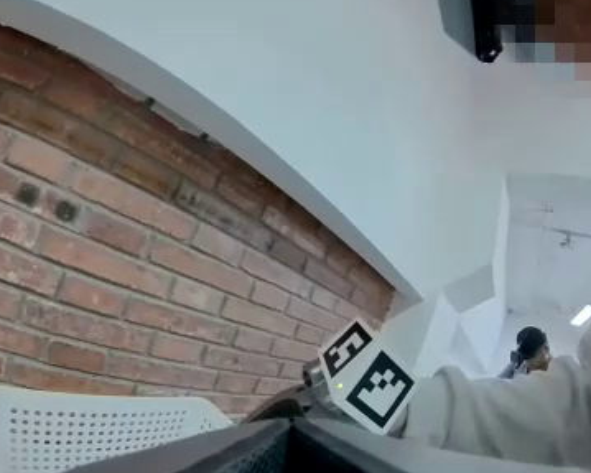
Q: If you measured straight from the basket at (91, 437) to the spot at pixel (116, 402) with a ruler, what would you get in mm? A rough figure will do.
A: 68 mm.
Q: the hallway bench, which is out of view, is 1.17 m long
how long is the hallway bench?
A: 1.17 m
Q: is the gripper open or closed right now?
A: can't tell from this view
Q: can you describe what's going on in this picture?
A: it's a tilted indoor view with a red brick wall on the left under a curved white edge, and plain white walls above. a white plastic container with small holes sits at the bottom left, and black and white square markers are near the bottom middle. someone with dark hair is in the background on the right, and there's a pale sleeve close by.
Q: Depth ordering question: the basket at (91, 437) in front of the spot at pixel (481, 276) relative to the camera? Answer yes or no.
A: Yes.
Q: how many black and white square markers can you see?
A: there are two of them.
